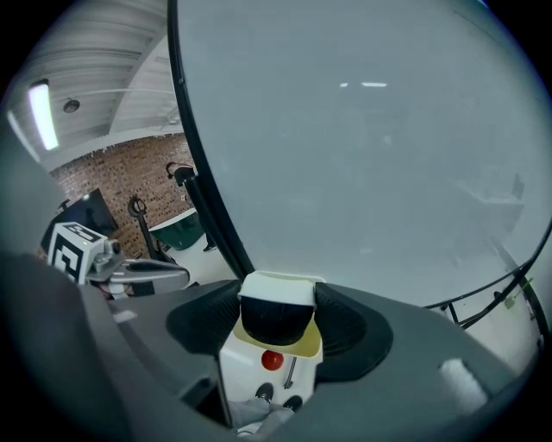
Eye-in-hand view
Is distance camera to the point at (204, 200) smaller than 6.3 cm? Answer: No.
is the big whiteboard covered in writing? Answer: no, it looks blank
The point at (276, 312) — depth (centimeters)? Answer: The point at (276, 312) sits about 8.2 cm away.
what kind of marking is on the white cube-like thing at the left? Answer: black and white square marker pattern
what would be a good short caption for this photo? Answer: gripper in front of a whiteboard
